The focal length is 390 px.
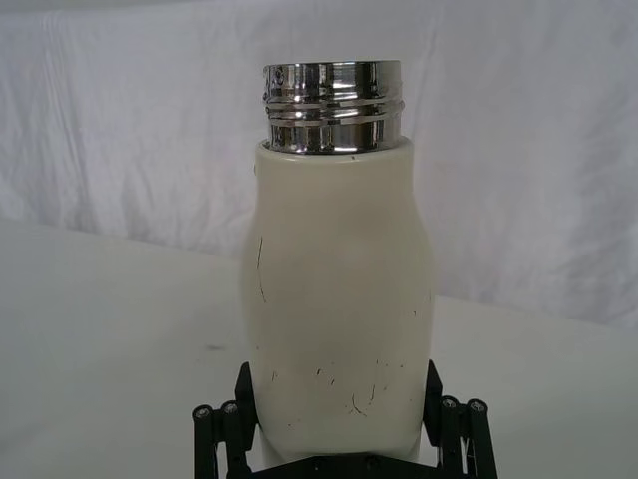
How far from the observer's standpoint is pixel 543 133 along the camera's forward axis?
15.55 inches

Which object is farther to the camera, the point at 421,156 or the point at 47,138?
the point at 47,138

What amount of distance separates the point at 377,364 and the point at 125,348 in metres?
0.302

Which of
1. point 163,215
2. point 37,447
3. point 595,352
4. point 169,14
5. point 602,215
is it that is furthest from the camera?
point 163,215

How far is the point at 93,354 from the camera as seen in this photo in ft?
1.131

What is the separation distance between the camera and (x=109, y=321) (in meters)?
0.391

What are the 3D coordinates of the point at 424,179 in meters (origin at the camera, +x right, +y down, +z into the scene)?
(0.117, -0.076, 0.449)

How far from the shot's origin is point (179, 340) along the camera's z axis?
362 mm

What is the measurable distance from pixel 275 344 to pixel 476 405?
8.0 cm

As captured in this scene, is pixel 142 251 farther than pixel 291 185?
Yes

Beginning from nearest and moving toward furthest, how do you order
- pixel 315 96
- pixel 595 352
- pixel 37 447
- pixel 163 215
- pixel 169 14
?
pixel 315 96, pixel 37 447, pixel 595 352, pixel 169 14, pixel 163 215

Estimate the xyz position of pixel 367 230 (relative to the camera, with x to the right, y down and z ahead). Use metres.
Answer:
(0.013, -0.004, 0.111)

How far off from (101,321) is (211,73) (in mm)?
322

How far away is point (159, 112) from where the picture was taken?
542mm

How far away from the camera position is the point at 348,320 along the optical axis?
0.119m

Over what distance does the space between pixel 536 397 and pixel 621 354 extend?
11.0 centimetres

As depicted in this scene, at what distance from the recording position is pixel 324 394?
0.428 feet

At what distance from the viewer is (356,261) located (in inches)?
4.43

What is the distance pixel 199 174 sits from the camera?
55.4 centimetres

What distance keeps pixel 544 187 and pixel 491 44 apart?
15.5cm

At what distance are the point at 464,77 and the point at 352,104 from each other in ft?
1.162

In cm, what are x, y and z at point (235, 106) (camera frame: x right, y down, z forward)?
(-11.0, -17.7, 49.8)

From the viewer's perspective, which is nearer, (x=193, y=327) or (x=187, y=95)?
(x=193, y=327)
